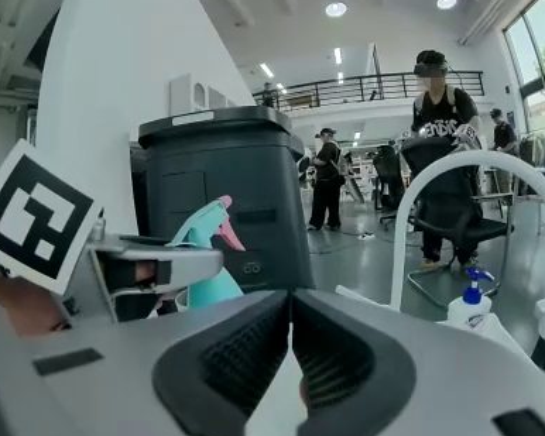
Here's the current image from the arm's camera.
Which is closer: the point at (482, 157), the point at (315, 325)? point at (315, 325)
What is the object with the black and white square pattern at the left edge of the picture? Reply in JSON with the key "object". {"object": "fiducial marker"}
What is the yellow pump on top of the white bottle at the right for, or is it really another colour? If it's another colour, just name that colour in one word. Blue
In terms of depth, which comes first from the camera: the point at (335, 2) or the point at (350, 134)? point at (335, 2)
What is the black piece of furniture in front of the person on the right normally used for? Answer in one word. Sitting
